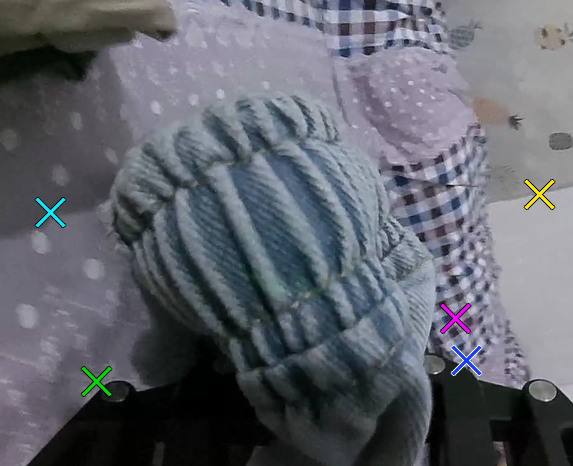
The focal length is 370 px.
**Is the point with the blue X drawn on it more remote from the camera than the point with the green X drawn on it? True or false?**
True

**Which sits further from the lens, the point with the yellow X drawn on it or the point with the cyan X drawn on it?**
The point with the yellow X drawn on it

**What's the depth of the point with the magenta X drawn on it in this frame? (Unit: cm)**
About 79.4 cm

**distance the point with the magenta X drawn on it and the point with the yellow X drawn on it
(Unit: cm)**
About 61.3 cm

